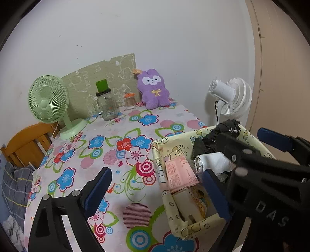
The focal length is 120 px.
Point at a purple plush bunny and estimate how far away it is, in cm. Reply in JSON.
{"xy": [153, 89], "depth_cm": 52.9}
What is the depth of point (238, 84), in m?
0.553
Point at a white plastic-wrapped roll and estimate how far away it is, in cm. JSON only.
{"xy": [213, 161], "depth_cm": 15.4}
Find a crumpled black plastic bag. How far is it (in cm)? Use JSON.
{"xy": [205, 140], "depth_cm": 19.6}
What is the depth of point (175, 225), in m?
0.096
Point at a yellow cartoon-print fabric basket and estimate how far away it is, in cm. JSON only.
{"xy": [161, 147], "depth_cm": 20.5}
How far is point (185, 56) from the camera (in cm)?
58.2
